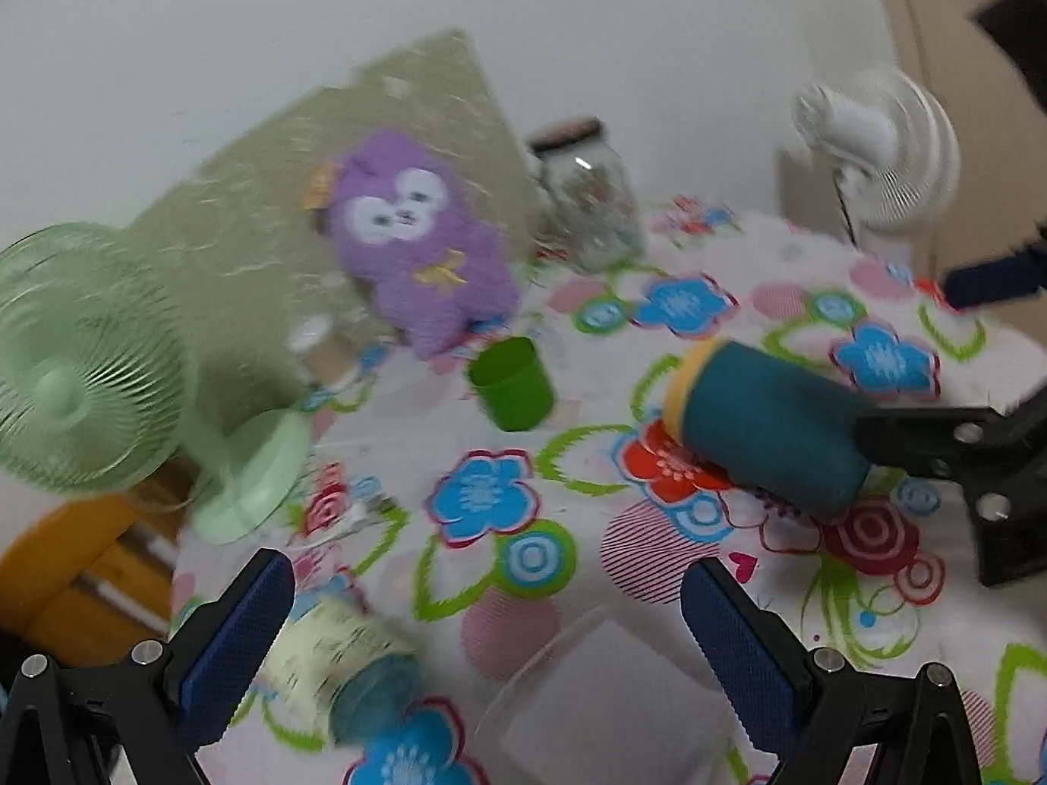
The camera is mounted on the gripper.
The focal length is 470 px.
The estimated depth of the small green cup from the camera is 0.324 m.
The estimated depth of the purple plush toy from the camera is 0.388 m.
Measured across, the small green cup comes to 0.047 m.
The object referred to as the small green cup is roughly 0.066 m long.
